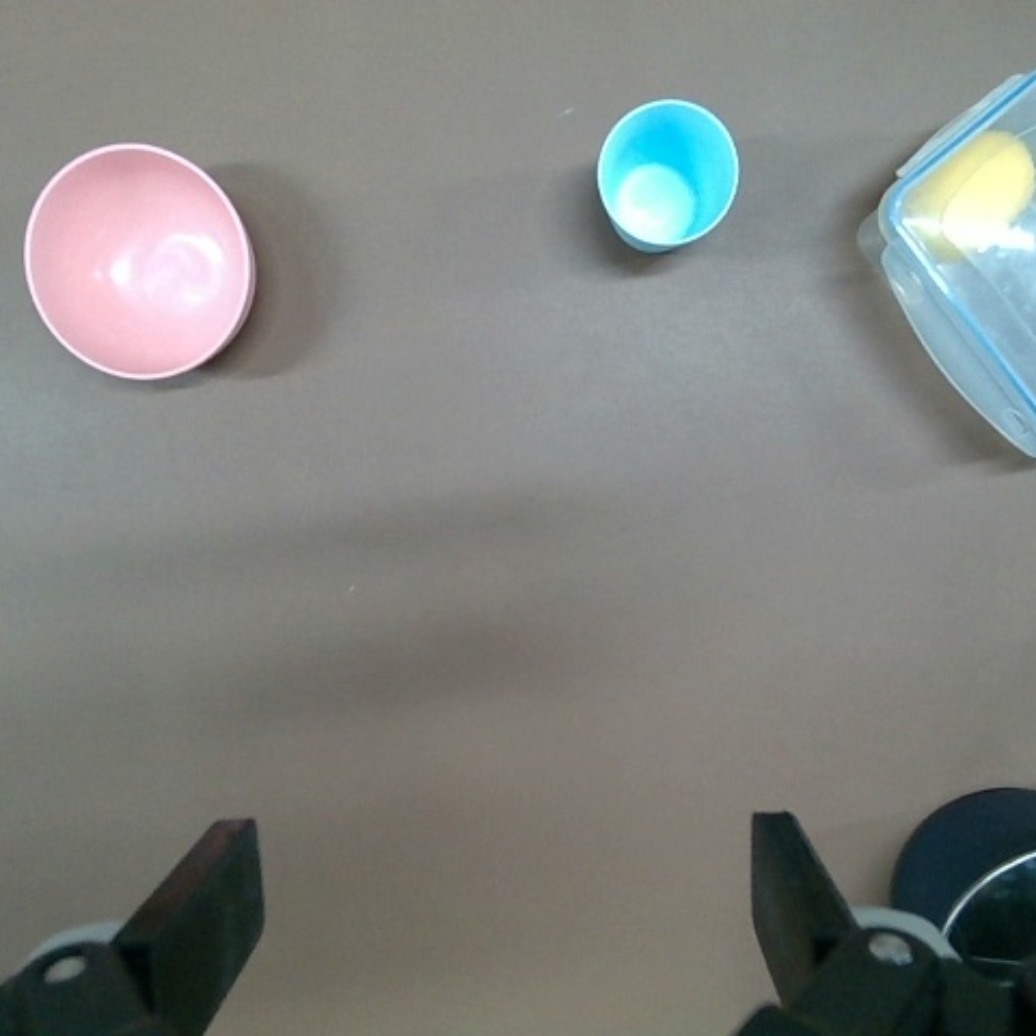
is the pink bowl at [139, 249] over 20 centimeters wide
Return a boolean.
False
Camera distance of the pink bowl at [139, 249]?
About 52.1 centimeters from the camera.
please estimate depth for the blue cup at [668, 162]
The blue cup at [668, 162] sits about 51.5 centimeters away.
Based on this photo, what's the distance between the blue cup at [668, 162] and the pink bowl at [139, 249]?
Somewhere around 33.5 centimeters.
